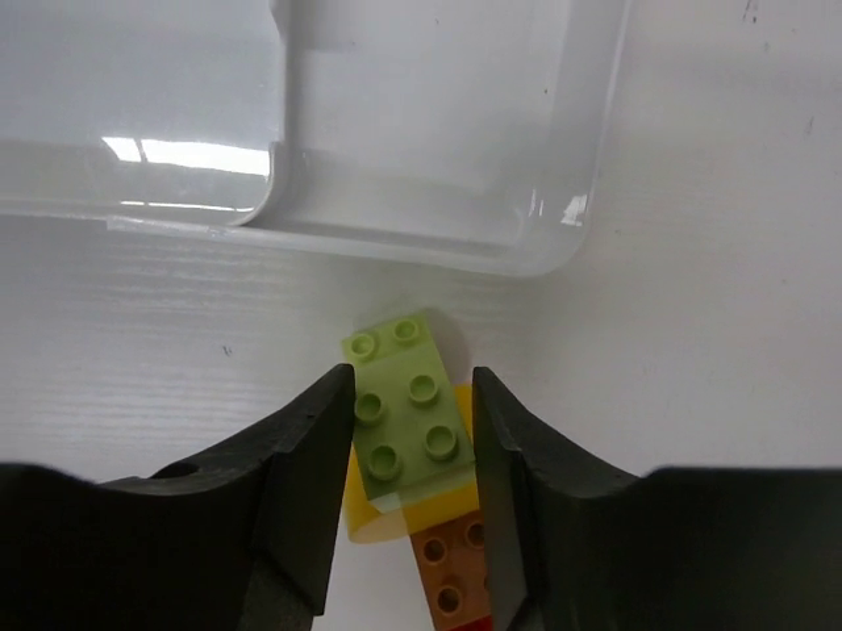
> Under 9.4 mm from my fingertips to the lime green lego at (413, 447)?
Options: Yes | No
No
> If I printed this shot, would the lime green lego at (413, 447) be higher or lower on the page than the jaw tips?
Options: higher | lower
lower
